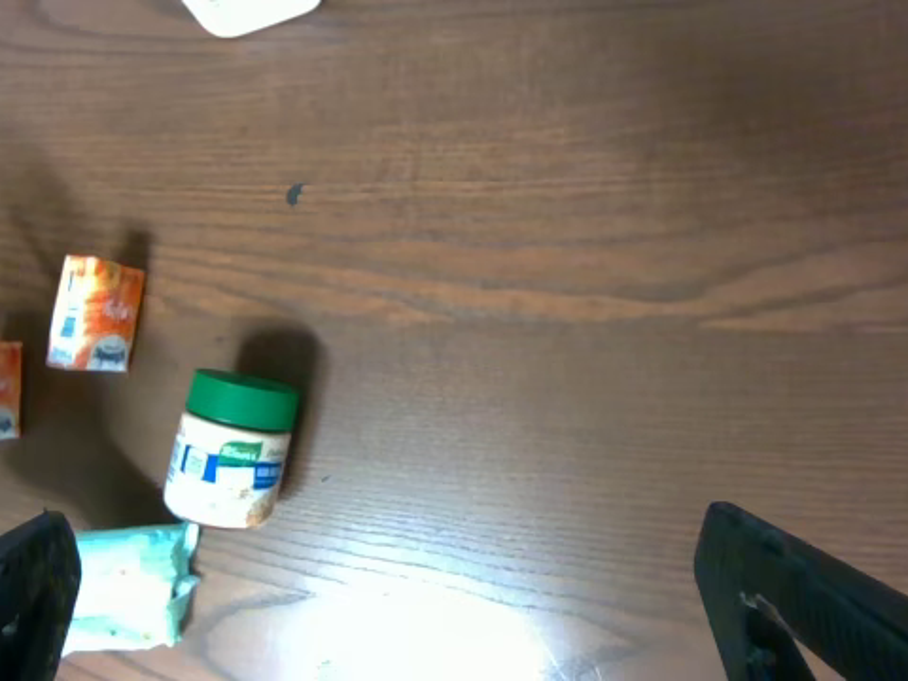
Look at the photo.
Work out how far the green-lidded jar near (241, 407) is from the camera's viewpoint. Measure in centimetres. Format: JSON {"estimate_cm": 34.9}
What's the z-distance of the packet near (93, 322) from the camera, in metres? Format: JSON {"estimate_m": 0.402}
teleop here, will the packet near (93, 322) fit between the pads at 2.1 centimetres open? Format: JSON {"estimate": false}
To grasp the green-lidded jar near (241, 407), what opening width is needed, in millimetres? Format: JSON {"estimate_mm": 62}
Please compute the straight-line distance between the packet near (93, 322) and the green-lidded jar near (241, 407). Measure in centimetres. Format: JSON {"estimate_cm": 13.1}
